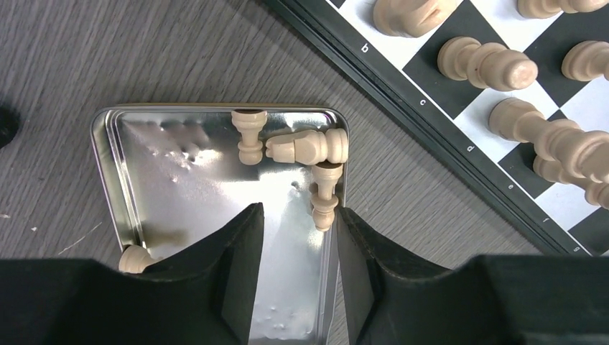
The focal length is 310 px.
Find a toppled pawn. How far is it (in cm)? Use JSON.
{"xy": [309, 146], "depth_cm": 14.5}
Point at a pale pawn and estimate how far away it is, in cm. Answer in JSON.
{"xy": [495, 67], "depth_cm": 9.7}
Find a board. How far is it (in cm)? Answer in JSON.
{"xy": [437, 106], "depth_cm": 13.8}
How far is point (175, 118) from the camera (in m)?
0.151
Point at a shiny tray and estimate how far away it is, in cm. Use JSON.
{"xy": [180, 186], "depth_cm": 16.8}
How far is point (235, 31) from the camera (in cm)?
13.7
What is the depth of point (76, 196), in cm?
16.7
